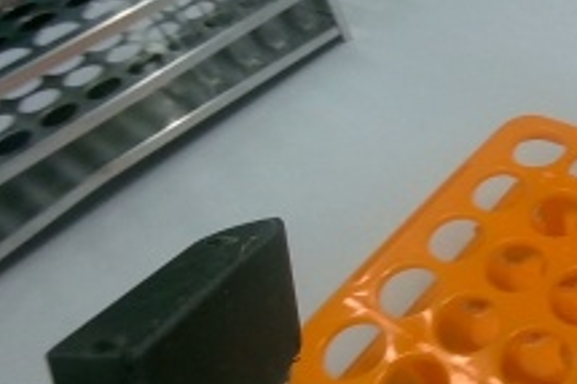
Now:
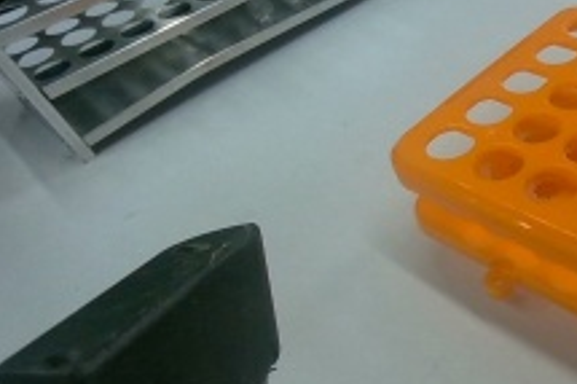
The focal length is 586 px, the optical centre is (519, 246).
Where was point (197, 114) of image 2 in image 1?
[97, 233]
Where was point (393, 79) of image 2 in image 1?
[323, 182]
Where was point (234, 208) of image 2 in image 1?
hidden
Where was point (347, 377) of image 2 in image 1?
out of view
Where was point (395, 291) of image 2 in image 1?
out of view
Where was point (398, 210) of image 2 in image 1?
hidden
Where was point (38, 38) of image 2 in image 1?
out of view
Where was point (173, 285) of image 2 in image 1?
on the gripper
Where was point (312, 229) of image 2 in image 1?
out of view
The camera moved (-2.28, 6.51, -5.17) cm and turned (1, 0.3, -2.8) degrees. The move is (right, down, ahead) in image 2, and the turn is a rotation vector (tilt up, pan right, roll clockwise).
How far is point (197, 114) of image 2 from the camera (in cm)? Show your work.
Match in image 1: (97, 233)
Lens distortion: small
Without the rotation = (97, 233) rotated by (-1, -0.3, 2.8) degrees = (93, 222)
Disparity in y = 222 - 114 = 108 px
Pixels from centre = 222 - 246 = -24 px
Depth = (focal length · move down - pixels from centre · move ahead) / disparity = (586 · 6.51 - (-24) · (-5.17)) / 108 = (3814.86 - 124.08) / 108 = 3690.78 / 108 = 34.2 cm
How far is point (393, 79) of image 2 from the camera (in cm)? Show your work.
Match in image 1: (323, 182)
Lens distortion: small
Without the rotation = (323, 182) rotated by (-1, -0.3, 2.8) degrees = (323, 183)
Disparity in y = 183 - 79 = 104 px
Pixels from centre = 183 - 246 = -63 px
Depth = (focal length · move down - pixels from centre · move ahead) / disparity = (586 · 6.51 - (-63) · (-5.17)) / 104 = (3814.86 - 325.71) / 104 = 3489.15 / 104 = 33.5 cm
